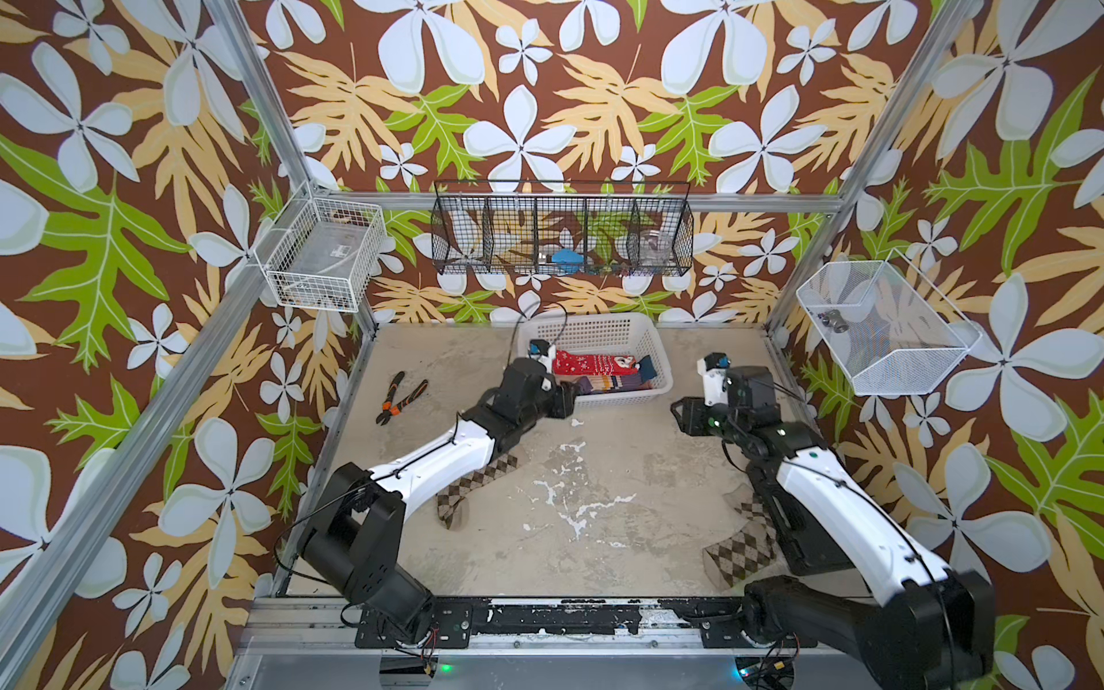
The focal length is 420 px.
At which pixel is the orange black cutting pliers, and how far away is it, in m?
(387, 409), 1.034 m
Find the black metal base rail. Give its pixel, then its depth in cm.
(455, 625), 75.2 cm
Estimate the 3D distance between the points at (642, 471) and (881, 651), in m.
0.537
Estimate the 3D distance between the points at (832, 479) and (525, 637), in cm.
56.7
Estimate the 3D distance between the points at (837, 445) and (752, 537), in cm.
34.4
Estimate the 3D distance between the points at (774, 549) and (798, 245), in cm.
73.2
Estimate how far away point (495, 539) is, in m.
0.858
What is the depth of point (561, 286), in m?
1.161
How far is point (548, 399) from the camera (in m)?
0.755
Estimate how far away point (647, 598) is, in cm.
79.2
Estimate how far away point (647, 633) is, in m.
0.756
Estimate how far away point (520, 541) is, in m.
0.854
